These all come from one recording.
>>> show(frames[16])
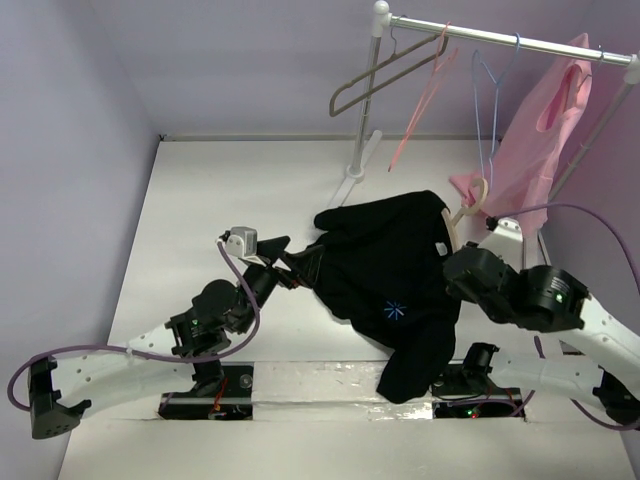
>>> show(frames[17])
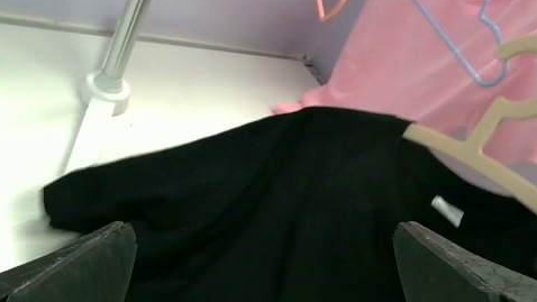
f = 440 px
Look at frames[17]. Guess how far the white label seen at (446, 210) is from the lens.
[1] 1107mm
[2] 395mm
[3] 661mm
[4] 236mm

[2] 395mm

